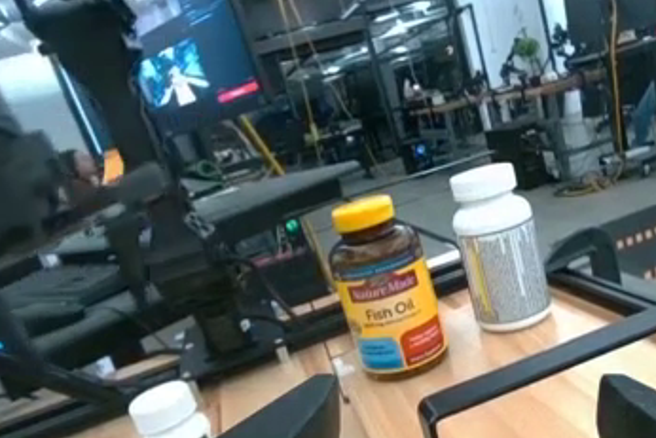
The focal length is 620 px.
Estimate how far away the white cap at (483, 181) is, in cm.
51.5
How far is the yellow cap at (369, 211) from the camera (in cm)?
46.8
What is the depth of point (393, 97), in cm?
464.3
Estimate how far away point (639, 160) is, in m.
4.110
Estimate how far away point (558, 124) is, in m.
4.159
